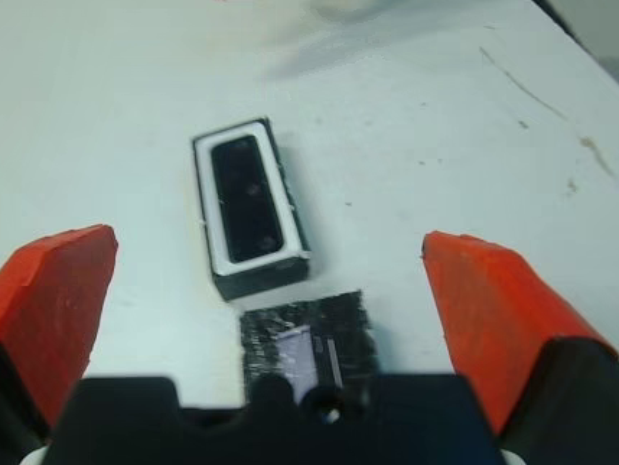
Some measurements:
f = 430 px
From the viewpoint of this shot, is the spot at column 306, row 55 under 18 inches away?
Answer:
Yes
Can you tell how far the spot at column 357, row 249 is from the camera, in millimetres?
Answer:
227 millimetres or so.
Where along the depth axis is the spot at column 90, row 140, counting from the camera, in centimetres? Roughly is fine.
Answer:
Looks like 31 centimetres.
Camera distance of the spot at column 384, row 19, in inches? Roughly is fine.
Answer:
Roughly 14 inches from the viewpoint.
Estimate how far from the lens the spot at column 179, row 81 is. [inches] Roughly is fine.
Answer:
Depth: 14 inches.
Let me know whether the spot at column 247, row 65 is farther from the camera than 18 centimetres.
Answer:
Yes
